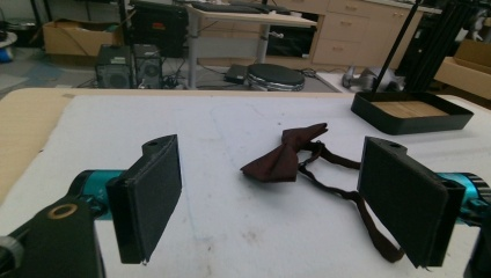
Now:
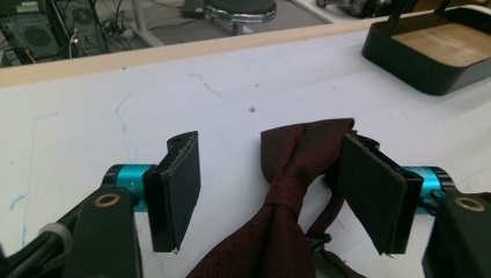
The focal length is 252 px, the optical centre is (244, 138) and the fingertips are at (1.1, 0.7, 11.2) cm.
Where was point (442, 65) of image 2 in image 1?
[393, 117]
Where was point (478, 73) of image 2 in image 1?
[416, 124]
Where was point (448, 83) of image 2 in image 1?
[397, 128]
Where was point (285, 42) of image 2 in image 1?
[303, 97]
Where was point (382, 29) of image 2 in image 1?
[365, 97]
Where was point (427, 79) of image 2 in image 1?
[384, 124]
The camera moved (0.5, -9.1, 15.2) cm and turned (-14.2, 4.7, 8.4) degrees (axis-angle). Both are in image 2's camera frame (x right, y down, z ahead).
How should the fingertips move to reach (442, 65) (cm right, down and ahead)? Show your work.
Match in image 1: (393, 117)
Lens distortion: small
With the camera's turn undone = (393, 117) rotated by (14.2, -4.7, -8.4) degrees = (365, 33)
Shift in x = 365 - 442 = -77 px
Pixels from centre = 365 - 244 = 121 px
Depth = (focal length · move right - pixels from centre · move ahead) / shift = (252 · 0.5 - 121 · 15.2) / (-77) = (126 - 1839.2) / (-77) = -1713.2 / (-77) = 22.2 cm
Right of the camera ≈ 17.8 cm
Down from the camera ≈ -6.5 cm
From the fingertips = (right, down, depth) - fingertips = (17.8, -6.5, 22.2) - (1.1, 0.7, 11.2) = (16.7, -7.2, 11.0) cm
Between the fingers? no
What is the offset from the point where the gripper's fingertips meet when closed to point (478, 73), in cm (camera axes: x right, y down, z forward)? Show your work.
Match in image 1: (416, 124)
Lens distortion: small
With the camera's turn undone = (416, 124) rotated by (14.2, -4.7, -8.4) degrees = (388, 37)
Shift in x = 388 - 478 = -90 px
Pixels from centre = 388 - 244 = 144 px
Depth = (focal length · move right - pixels from centre · move ahead) / shift = (252 · 0.5 - 144 · 15.2) / (-90) = (126 - 2188.8) / (-90) = -2062.8 / (-90) = 22.9 cm
Right of the camera ≈ 21.6 cm
Down from the camera ≈ -5.9 cm
From the fingertips = (right, down, depth) - fingertips = (21.6, -5.9, 22.9) - (1.1, 0.7, 11.2) = (20.5, -6.6, 11.7) cm
Between the fingers? no
